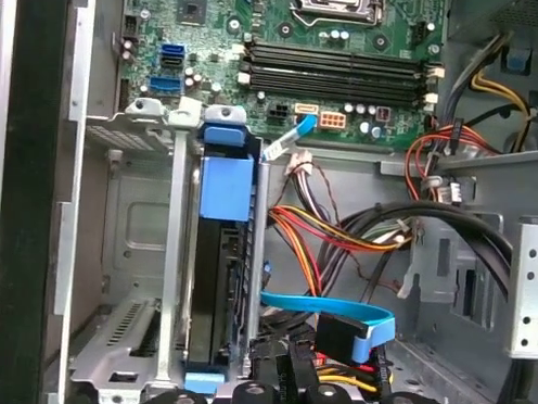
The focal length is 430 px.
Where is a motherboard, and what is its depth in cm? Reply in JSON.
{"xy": [284, 25], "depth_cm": 32.7}
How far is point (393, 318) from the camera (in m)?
0.163
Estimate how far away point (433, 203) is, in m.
0.273
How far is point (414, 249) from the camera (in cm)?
29.6
